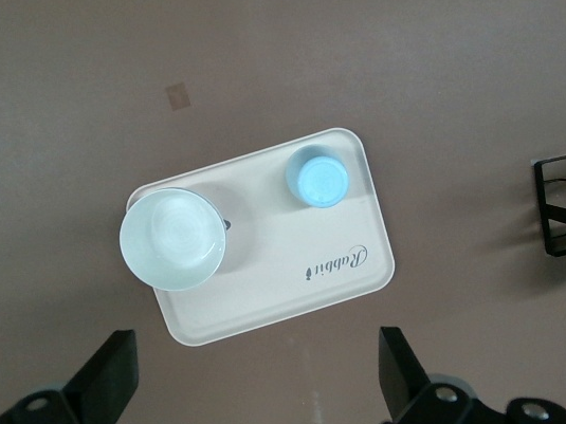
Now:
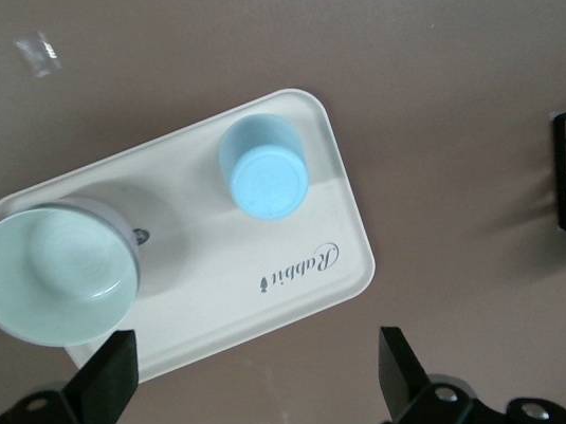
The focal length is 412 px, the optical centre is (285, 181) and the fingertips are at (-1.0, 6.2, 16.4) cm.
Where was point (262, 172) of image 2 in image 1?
[318, 173]
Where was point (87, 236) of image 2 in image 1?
[190, 218]
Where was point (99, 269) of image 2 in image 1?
[195, 244]
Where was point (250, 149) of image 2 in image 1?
[311, 159]
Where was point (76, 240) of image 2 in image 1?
[182, 221]
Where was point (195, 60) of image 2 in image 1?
[277, 105]
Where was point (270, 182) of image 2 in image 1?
[323, 180]
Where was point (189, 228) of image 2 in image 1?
[259, 223]
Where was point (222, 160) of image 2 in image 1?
[288, 172]
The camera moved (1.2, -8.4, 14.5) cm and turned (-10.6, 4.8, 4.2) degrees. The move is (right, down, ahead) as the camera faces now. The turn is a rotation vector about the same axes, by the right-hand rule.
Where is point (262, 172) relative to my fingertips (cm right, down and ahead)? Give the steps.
Match in image 1: (318, 173)
Lens distortion: small
With the camera's turn undone = (318, 173) rotated by (10.6, -4.8, -4.2) degrees = (280, 95)
Shift in y = 95 - 172 = -77 px
Pixels from centre = 95 - 181 = -86 px
Depth = (focal length * move down - pixels from centre * move ahead) / shift = (412 * (-8.4) - (-86) * 14.5) / (-77) = (-3460.8 - (-1247)) / (-77) = -2213.8 / (-77) = 28.8 cm
Right of the camera = (x - centre x) * depth / focal length = (262 - 285) * 28.8 / 412 = -1.6 cm
Down from the camera = (y - centre y) * depth / focal length = (172 - 181) * 28.8 / 412 = -0.6 cm
From the fingertips = (right, down, depth) - fingertips = (-1.6, -0.6, 28.8) - (-1.0, 6.2, 16.4) = (-0.6, -6.8, 12.4) cm
Between the fingers? no
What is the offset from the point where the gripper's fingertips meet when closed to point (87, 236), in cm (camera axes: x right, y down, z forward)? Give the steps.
Match in image 1: (190, 218)
Lens distortion: small
With the camera's turn undone = (190, 218) rotated by (10.6, -4.8, -4.2) degrees = (153, 150)
Shift in y = 150 - 236 = -86 px
Pixels from centre = 150 - 181 = -31 px
Depth = (focal length * move down - pixels from centre * move ahead) / shift = (412 * (-8.4) - (-31) * 14.5) / (-86) = (-3460.8 - (-449.5)) / (-86) = -3011.3 / (-86) = 35.0 cm
Right of the camera: about -17.0 cm
Down from the camera: about 4.7 cm
From the fingertips = (right, down, depth) - fingertips = (-17.0, 4.7, 35.0) - (-1.0, 6.2, 16.4) = (-16.0, -1.5, 18.6) cm
Between the fingers? no
